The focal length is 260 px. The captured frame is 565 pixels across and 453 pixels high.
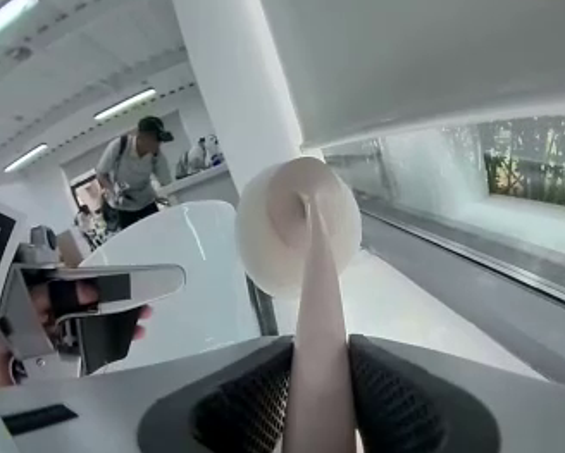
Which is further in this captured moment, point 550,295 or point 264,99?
point 264,99

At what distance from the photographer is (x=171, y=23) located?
280.6 centimetres

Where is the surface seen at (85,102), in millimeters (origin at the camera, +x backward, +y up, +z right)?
(-3729, 2022, -3430)

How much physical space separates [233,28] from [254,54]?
0.082 meters

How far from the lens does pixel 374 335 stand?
0.389 metres

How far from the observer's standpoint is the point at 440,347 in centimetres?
30.6

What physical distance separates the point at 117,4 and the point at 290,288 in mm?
3372

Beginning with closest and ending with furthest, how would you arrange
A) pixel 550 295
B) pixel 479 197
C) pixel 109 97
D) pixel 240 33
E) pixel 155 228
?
pixel 550 295 < pixel 240 33 < pixel 479 197 < pixel 155 228 < pixel 109 97

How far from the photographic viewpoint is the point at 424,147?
0.664m

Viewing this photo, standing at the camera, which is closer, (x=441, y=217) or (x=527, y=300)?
(x=527, y=300)

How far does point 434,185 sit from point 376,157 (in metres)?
0.260

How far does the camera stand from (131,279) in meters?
0.188

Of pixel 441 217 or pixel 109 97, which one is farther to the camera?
pixel 109 97

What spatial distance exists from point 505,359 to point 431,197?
0.550 m

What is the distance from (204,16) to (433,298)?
2.603ft

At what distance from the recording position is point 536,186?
0.492m

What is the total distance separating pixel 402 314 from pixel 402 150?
55.0 cm

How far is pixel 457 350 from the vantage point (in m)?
0.287

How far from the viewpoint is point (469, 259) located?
37.0 cm

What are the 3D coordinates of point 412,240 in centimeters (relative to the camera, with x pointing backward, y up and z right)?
(-51.0, -3.2, 27.3)

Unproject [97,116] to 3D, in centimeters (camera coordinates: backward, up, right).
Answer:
(-405.0, 189.2, -337.3)

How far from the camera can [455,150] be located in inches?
24.78

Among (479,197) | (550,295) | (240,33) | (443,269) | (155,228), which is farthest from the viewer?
(155,228)
